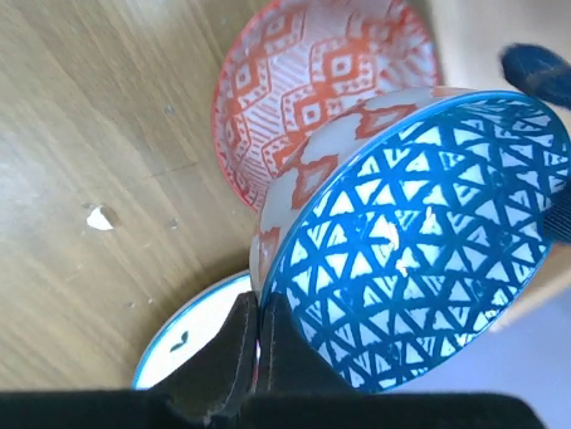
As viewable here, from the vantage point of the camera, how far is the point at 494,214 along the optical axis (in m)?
0.185

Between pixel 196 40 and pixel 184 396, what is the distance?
21.6 cm

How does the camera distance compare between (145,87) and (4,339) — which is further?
(4,339)

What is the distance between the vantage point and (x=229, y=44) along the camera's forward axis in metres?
0.260

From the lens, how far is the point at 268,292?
13.0 centimetres

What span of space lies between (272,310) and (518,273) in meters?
0.112

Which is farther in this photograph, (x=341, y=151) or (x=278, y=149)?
(x=278, y=149)

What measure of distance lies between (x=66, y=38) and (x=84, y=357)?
0.626 feet

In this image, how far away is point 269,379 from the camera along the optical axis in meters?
0.083

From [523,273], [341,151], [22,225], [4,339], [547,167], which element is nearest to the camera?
[341,151]

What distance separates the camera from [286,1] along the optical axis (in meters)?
0.248

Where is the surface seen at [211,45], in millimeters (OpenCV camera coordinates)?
(-38, -86, 257)

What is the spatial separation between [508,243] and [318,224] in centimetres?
7.4

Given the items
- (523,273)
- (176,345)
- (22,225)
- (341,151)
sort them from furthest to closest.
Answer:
(176,345) > (22,225) > (523,273) > (341,151)

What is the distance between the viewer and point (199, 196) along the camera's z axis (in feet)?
0.953

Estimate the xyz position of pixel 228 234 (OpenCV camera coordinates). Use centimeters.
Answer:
(-3.6, 1.3, 30.8)

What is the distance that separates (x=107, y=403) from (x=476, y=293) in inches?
7.23

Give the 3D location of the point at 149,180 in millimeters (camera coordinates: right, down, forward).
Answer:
(-76, -19, 276)

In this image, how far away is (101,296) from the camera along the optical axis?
29.5 centimetres

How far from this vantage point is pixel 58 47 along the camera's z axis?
23.3cm

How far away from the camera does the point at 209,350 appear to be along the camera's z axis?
0.099 metres

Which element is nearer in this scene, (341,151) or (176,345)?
(341,151)

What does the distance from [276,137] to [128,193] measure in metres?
0.087
